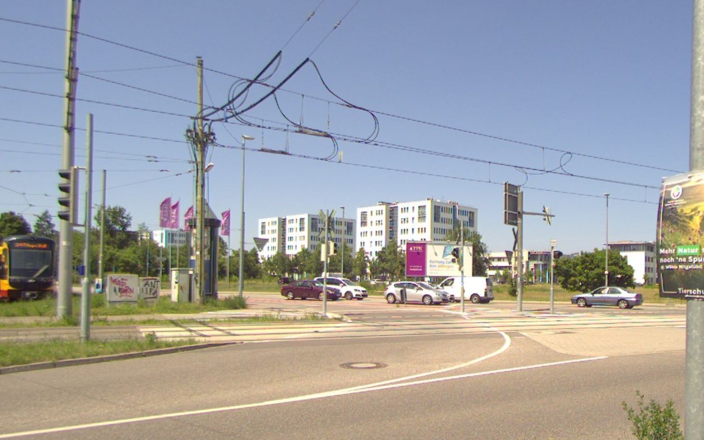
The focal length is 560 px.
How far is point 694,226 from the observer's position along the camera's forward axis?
3590 millimetres

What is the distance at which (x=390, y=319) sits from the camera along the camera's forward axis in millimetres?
19896

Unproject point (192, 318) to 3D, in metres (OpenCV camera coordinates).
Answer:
(-5.30, 3.17, 18.88)

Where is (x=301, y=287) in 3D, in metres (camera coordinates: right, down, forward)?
(-3.67, 4.73, 41.07)

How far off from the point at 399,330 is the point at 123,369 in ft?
27.9

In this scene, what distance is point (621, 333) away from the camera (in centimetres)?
1454

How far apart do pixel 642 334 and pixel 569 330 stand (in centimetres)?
202

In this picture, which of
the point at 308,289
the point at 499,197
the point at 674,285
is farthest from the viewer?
the point at 308,289

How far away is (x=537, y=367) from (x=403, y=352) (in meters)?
2.91

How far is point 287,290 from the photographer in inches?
1658

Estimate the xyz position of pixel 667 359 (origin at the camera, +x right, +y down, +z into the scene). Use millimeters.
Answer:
(5737, 2417, 9610)

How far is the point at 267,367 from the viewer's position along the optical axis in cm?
894

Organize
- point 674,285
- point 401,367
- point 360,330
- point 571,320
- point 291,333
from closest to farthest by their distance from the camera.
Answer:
point 674,285 < point 401,367 < point 291,333 < point 360,330 < point 571,320

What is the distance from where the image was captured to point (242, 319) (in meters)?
19.3

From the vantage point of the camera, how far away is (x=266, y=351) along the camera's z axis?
1100 cm

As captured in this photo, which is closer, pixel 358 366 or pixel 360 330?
pixel 358 366

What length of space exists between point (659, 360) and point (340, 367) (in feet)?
18.5

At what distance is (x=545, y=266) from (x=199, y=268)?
49.5m

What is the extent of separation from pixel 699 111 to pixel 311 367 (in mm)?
6735

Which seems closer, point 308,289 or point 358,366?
point 358,366

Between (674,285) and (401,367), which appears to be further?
(401,367)

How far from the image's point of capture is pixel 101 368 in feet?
30.1

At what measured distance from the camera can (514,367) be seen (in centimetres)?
873
